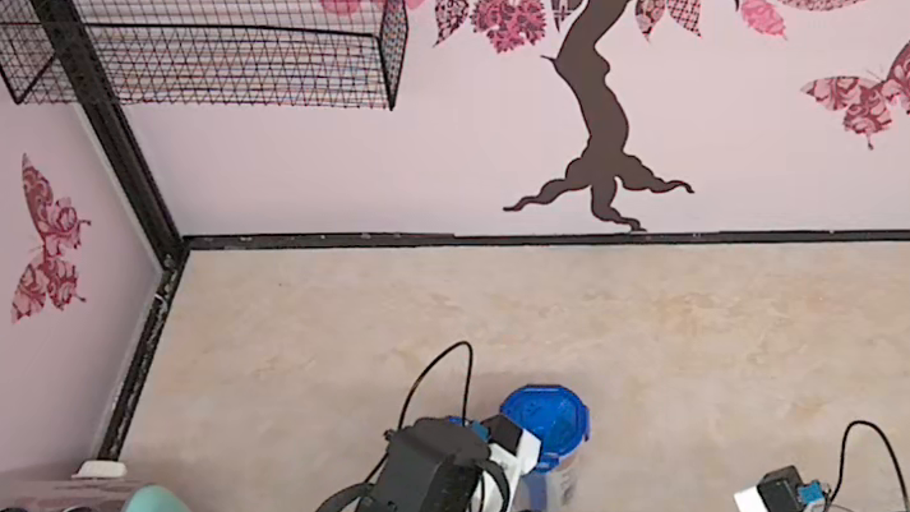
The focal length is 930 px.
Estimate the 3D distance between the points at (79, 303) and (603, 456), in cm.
62.8
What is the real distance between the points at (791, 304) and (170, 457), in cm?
75.9
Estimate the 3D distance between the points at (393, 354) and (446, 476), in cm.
53.2
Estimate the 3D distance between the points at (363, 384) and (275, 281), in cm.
21.5
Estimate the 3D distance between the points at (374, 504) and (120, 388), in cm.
69.2
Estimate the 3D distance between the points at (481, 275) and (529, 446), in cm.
49.6
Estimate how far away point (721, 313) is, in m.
1.16
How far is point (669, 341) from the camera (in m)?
1.14
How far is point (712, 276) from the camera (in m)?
1.21
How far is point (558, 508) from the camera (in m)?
0.95
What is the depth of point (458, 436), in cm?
63.9
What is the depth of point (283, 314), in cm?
116.8
